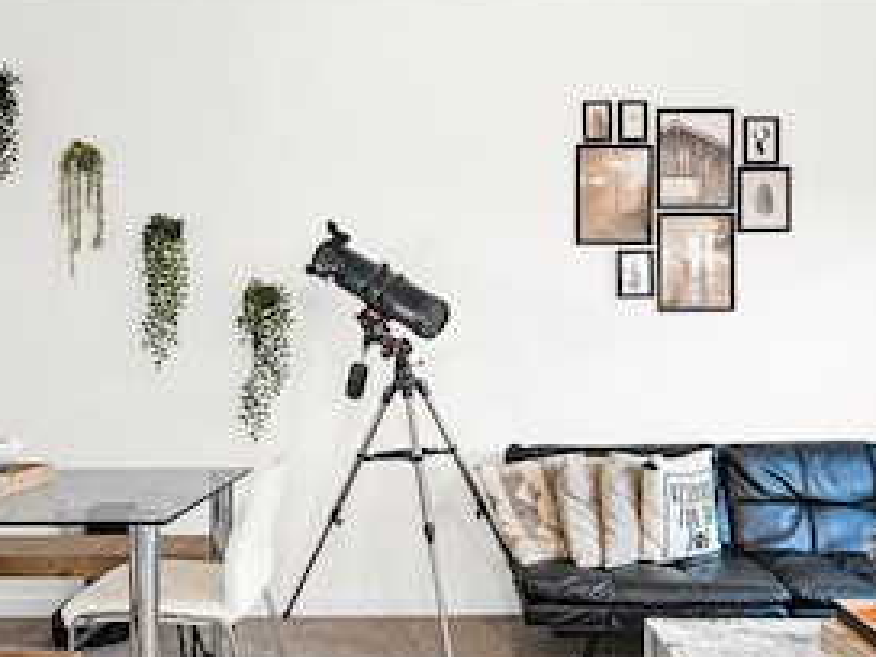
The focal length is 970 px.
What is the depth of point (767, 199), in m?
4.305
